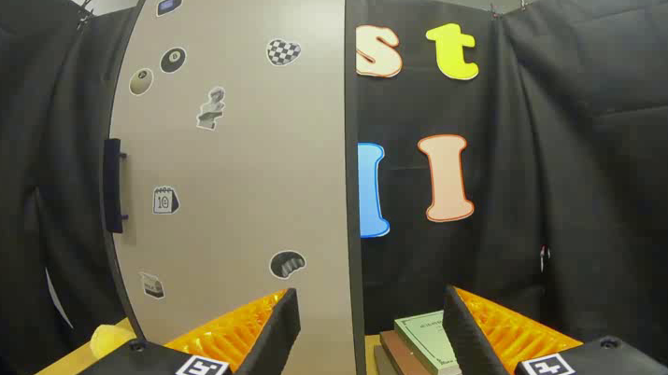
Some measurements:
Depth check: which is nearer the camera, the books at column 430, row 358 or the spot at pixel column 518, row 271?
The books at column 430, row 358
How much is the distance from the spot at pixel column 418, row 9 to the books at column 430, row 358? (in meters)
1.275 meters
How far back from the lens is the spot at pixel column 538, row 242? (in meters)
0.720 meters
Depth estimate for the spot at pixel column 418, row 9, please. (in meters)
0.940 meters
